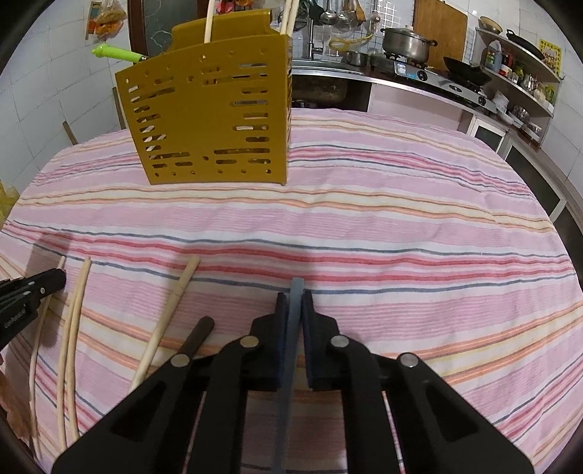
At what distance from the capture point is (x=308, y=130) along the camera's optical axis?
26.1 cm

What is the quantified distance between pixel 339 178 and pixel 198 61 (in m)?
0.16

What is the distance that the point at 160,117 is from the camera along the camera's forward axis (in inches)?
5.86

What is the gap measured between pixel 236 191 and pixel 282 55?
118 millimetres

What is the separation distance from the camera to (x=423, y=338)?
0.11 m

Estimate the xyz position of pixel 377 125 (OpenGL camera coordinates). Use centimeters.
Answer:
(12.3, 16.0, -27.9)

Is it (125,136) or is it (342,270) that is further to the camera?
(125,136)

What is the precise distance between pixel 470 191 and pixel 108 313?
1.195ft

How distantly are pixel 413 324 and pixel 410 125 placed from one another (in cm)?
31.7

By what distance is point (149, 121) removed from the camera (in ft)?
0.50

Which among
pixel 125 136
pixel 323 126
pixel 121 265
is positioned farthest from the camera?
pixel 125 136

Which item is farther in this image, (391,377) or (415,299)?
(415,299)

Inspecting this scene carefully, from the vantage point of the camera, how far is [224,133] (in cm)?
16.5

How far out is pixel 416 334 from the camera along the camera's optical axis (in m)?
0.11

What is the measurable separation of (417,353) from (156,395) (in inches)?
5.03

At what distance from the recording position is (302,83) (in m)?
0.79

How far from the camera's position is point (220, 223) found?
0.534ft

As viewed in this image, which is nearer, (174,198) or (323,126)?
(174,198)

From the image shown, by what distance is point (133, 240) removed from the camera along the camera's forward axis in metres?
0.15

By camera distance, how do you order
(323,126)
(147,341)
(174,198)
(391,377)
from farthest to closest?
(323,126) > (174,198) > (147,341) > (391,377)

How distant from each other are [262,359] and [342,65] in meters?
1.23

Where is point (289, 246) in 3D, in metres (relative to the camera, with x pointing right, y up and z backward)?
(-0.001, -0.006, -0.150)

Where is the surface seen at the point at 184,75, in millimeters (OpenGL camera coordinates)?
(-81, 122, -124)
